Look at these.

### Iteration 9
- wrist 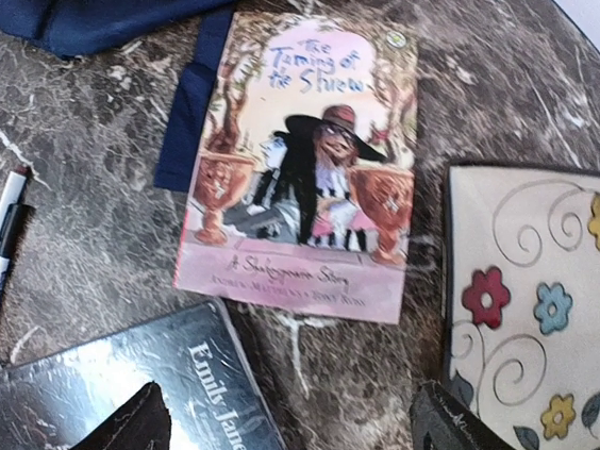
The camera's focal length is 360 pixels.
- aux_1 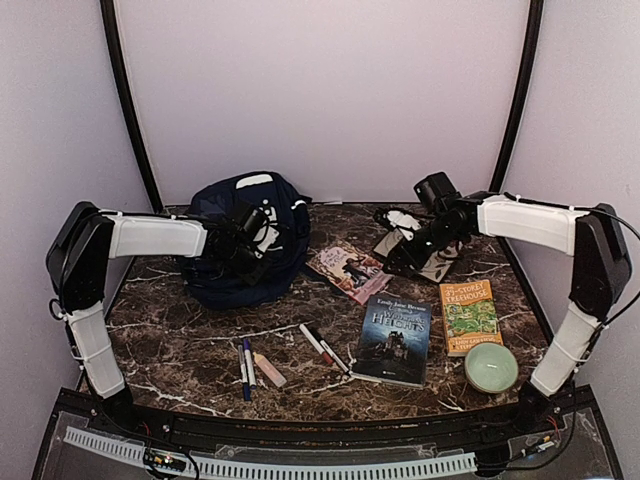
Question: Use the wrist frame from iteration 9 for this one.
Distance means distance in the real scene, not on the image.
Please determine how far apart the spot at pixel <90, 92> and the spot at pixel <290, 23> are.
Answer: 15.5 cm


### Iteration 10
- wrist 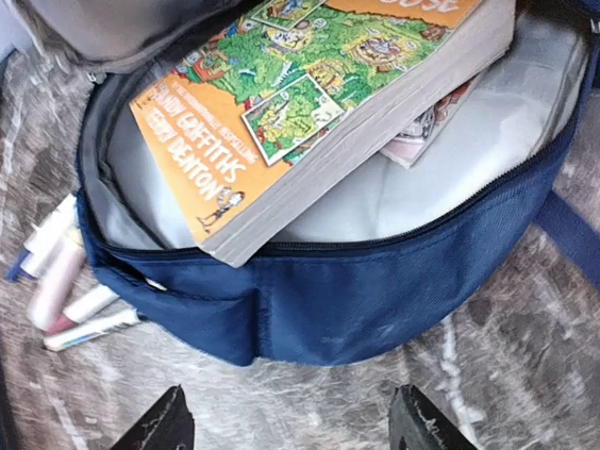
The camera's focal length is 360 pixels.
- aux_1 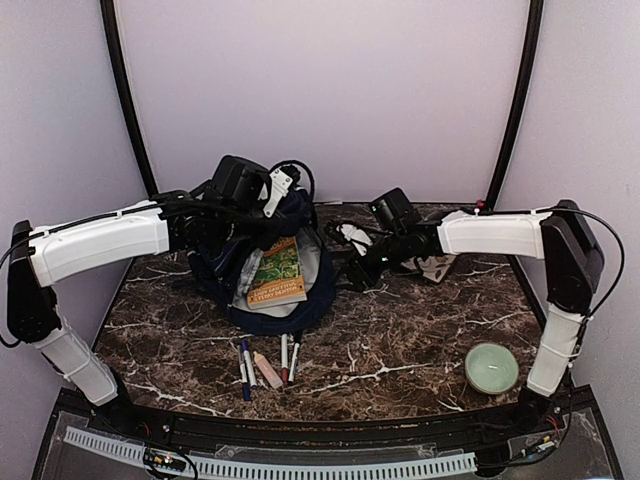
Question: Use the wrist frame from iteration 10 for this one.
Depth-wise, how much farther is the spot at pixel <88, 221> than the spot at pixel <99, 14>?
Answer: 4.4 cm

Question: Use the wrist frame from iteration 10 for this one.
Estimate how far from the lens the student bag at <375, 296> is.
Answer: 16.7 cm

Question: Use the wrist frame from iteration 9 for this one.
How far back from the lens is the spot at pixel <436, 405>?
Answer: 8.2 cm

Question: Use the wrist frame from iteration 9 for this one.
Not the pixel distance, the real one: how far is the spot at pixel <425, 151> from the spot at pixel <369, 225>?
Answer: 6.9 cm

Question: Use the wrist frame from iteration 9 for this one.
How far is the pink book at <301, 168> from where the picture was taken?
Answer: 21.0 cm

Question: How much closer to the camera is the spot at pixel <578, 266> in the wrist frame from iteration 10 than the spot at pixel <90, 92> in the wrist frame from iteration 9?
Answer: 4.9 cm

